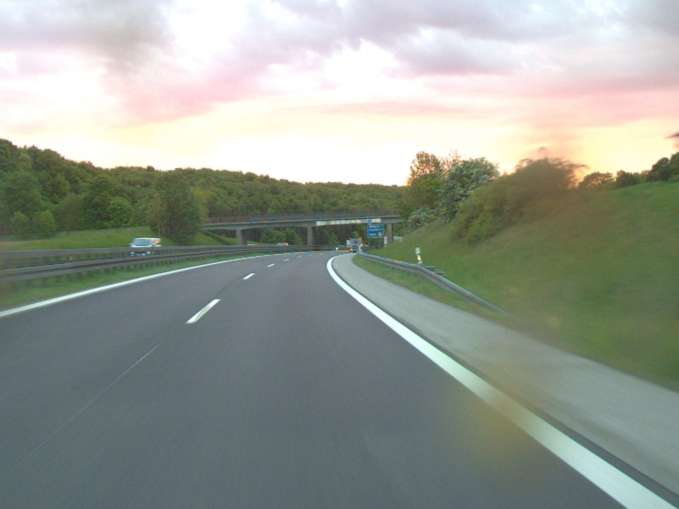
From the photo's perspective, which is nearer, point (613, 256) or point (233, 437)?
point (233, 437)

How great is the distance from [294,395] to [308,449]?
1.99 metres

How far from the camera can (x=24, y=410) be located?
7.16 metres

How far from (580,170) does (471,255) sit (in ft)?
26.1

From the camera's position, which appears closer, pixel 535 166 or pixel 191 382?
pixel 191 382

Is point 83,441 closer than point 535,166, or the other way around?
point 83,441

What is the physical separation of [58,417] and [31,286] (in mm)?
15614

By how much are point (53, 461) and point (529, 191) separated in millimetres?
39782

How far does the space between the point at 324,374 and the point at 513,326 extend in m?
6.48

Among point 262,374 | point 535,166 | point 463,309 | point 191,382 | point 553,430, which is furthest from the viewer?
point 535,166

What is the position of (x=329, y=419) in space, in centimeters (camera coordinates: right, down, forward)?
(-9, 137, 704)

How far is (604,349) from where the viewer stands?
37.2ft

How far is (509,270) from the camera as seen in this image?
2727 centimetres

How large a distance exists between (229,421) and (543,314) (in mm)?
9491

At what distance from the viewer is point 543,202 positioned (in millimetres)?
40381

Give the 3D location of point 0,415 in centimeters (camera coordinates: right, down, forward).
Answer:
(-295, 134, 690)

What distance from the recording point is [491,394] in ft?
27.5

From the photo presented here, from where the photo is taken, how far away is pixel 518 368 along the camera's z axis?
1019 centimetres

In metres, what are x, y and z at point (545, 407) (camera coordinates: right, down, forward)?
(1.95, 1.38, 7.77)

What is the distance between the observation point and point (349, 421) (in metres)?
7.03

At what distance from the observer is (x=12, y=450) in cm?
576

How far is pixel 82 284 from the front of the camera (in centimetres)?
2395

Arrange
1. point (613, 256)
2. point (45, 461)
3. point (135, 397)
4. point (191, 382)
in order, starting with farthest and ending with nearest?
1. point (613, 256)
2. point (191, 382)
3. point (135, 397)
4. point (45, 461)
